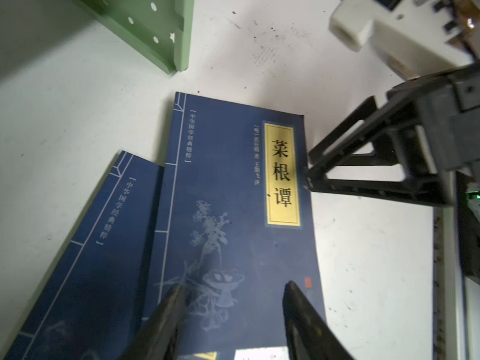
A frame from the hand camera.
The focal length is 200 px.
Moving the navy book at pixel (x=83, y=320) toward the yellow label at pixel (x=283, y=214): is that a move to the left or to the right in this view? Return JSON. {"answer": "right"}
Looking at this image, if the gripper moves 0.06 m forward, will the fingertips stop short of the yellow label? Return JSON. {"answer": true}
Vertically in the image, from the yellow label to the navy book: up or down? Return JSON. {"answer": "down"}
